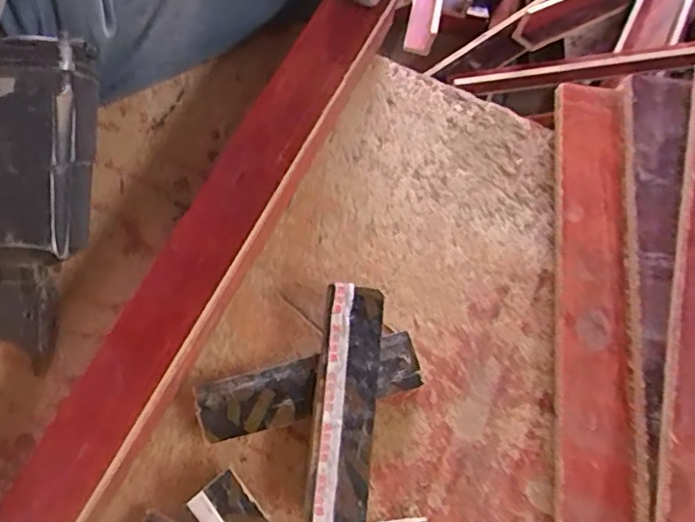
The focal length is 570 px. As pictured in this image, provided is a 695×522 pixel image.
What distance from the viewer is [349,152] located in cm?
48.9

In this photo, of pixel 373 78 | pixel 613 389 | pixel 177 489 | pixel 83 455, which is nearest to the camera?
pixel 83 455

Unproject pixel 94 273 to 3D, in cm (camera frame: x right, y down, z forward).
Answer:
(-20.2, 1.0, 42.5)

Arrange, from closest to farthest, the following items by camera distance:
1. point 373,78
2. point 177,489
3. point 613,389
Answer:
point 177,489
point 613,389
point 373,78

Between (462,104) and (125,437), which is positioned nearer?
(125,437)

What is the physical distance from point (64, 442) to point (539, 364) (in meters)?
0.34

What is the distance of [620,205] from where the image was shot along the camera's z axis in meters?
0.49

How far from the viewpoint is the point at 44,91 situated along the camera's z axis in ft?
1.10

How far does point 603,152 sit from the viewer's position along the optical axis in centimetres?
50.6

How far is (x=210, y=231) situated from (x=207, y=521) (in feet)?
0.64

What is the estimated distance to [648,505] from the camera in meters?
0.43

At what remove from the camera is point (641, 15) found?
113.7 cm

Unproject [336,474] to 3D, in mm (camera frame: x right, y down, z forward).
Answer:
(-11, 142, 390)

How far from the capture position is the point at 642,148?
501 mm

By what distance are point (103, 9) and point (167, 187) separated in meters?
0.14

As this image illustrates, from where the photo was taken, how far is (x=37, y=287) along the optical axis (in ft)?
1.23

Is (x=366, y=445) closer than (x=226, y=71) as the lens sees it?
Yes

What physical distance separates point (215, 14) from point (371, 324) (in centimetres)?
27.7

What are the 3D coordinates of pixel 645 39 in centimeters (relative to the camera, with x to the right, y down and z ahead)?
(53.1, -41.1, 115.8)

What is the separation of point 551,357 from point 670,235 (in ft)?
0.43

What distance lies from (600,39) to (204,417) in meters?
1.12

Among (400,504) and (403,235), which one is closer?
(400,504)

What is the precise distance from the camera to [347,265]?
461 mm
